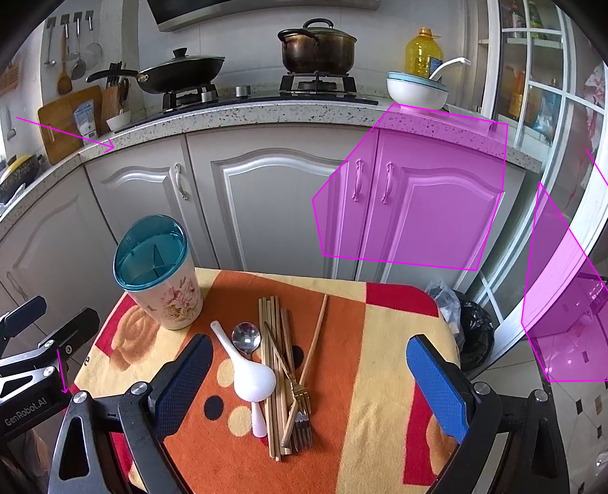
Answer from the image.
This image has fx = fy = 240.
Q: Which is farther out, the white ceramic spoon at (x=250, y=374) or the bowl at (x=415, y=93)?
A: The bowl.
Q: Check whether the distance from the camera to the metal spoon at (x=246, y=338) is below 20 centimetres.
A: No.
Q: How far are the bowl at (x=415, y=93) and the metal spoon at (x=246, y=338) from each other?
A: 55.7 centimetres.
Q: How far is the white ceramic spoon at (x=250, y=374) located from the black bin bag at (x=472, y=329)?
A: 70.6 centimetres.
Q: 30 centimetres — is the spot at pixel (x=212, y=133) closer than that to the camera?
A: No.
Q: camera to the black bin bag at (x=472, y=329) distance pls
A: 60.4 centimetres.
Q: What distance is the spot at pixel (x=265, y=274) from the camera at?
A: 41.6 centimetres.
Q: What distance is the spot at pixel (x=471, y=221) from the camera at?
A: 55.6 centimetres.
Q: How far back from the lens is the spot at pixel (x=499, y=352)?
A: 51.9 centimetres.
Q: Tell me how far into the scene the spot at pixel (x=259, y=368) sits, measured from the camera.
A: 27.0 centimetres.
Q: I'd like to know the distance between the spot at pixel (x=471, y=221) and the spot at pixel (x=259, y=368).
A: 63.7 centimetres.
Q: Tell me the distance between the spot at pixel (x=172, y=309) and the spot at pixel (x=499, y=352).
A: 86.1 centimetres.
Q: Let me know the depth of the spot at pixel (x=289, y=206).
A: 59.9 centimetres.
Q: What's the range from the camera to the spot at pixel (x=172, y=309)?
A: 29.3 centimetres.
